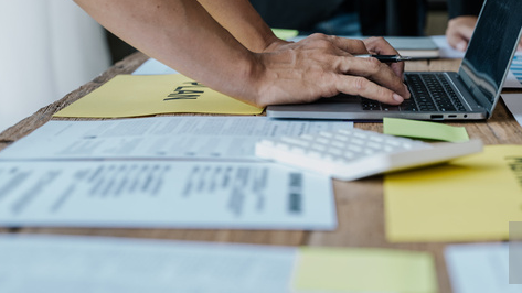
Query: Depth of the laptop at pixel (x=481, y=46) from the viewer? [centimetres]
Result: Roughly 108.4 cm.
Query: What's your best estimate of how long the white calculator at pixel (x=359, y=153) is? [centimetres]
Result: Roughly 16.1 cm.
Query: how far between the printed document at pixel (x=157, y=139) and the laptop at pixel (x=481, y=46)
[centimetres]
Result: Roughly 35.4 cm.
